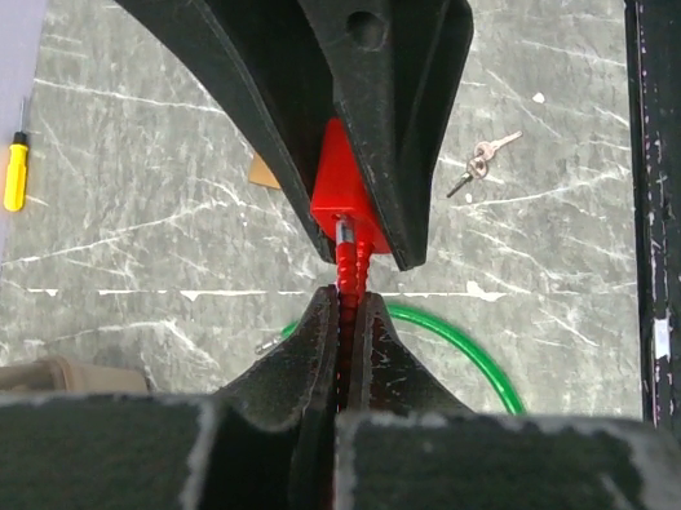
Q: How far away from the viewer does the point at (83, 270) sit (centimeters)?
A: I'd estimate 65.2 centimeters.
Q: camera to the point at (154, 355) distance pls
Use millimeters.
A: 592 millimeters or so.
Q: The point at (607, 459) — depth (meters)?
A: Maybe 0.032 meters.
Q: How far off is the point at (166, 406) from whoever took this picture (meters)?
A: Looks like 0.036 meters.
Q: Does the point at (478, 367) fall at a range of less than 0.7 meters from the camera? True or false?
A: true
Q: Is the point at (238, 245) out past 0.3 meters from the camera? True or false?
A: true
